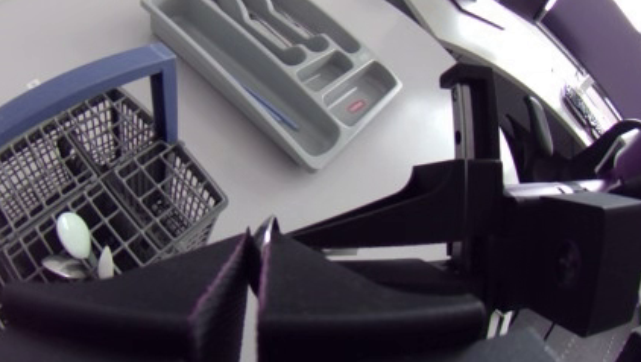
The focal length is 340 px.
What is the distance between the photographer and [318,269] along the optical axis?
70 millimetres

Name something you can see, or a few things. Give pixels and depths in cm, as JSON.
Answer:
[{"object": "basket", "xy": [26, 190], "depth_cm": 17.2}, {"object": "pale spoon", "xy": [72, 230], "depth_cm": 15.4}]

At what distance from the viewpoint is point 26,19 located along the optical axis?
1.169 ft

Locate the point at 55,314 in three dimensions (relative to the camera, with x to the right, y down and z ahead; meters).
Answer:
(-0.034, 0.019, 0.033)

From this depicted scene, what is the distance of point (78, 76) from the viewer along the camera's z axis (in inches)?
5.02

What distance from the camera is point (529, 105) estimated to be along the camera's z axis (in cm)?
95.8

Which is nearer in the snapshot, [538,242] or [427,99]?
[538,242]

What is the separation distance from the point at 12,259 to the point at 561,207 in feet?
0.94

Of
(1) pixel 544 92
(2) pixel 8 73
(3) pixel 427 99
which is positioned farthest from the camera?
(1) pixel 544 92

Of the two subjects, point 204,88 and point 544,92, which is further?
point 544,92

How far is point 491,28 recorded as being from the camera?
1184mm

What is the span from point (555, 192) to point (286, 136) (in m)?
0.31

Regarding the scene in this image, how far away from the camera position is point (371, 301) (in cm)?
5.0

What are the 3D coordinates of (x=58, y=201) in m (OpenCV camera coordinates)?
(-0.169, 0.018, 0.177)

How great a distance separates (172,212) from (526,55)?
151.9 cm

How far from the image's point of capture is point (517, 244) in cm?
12.5

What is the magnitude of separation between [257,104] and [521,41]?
149.0 cm

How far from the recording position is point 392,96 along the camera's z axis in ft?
1.79
